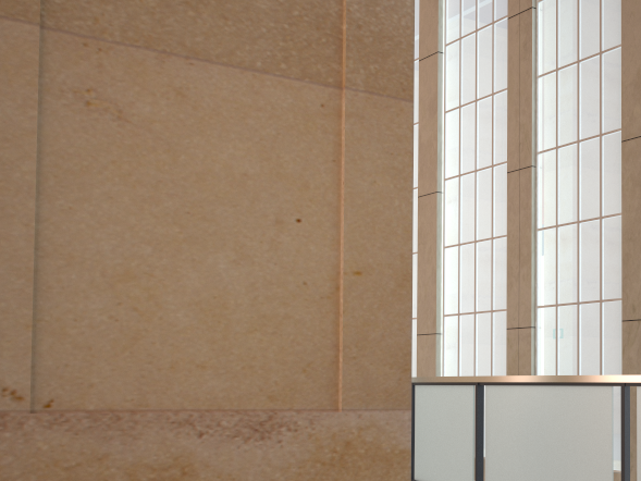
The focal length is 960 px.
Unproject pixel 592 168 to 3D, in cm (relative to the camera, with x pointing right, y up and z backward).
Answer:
(553, 146, -1970)

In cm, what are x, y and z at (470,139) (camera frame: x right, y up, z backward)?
(358, 238, -2323)

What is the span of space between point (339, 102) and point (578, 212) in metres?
14.5

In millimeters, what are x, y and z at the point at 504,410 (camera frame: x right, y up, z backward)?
(2333, -2154, -12009)

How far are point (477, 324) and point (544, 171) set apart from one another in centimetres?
390

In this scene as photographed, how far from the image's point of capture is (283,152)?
6.07 meters

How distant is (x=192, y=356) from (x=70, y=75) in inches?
66.6

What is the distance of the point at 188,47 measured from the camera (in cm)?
583

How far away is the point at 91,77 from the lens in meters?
5.50

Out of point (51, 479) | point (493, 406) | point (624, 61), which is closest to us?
point (51, 479)

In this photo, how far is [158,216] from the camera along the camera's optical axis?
5.59 m

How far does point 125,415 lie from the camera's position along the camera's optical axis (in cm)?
530

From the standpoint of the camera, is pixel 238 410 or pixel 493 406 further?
pixel 493 406

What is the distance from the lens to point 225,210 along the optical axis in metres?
5.81

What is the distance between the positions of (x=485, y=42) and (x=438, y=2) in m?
2.22

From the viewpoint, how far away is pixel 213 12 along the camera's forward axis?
595 cm

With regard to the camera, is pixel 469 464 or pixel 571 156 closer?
pixel 469 464

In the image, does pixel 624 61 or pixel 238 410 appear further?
pixel 624 61

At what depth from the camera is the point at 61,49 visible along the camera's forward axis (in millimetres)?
5434

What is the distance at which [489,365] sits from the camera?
859 inches

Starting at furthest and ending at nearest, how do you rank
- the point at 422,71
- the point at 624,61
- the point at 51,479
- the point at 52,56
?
the point at 422,71, the point at 624,61, the point at 52,56, the point at 51,479

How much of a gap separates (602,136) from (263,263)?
594 inches

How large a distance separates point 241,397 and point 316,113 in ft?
6.12
